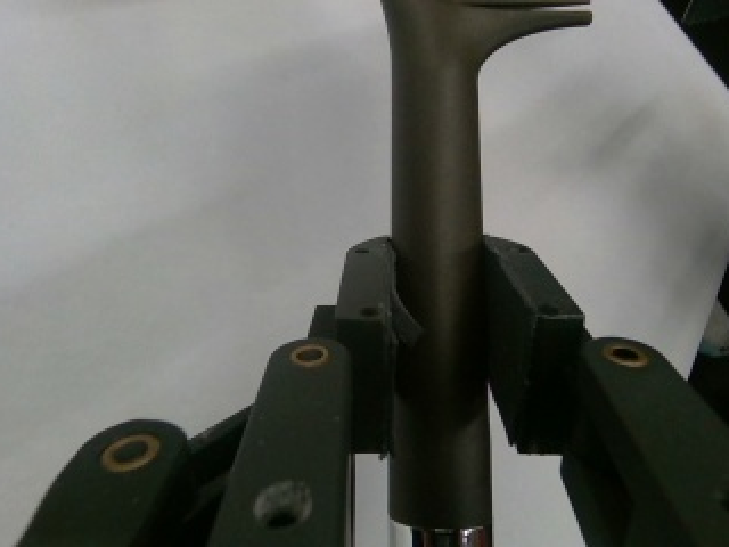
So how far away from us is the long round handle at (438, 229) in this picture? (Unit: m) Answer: 0.087 metres
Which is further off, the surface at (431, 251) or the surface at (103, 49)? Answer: the surface at (103, 49)
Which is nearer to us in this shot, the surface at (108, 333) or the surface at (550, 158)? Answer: the surface at (108, 333)
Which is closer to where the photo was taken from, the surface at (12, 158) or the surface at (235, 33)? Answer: the surface at (12, 158)
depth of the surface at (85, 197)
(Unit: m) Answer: 0.146 metres
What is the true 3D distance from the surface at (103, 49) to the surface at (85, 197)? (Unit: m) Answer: 0.056 metres
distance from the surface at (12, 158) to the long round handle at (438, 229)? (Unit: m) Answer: 0.125 metres
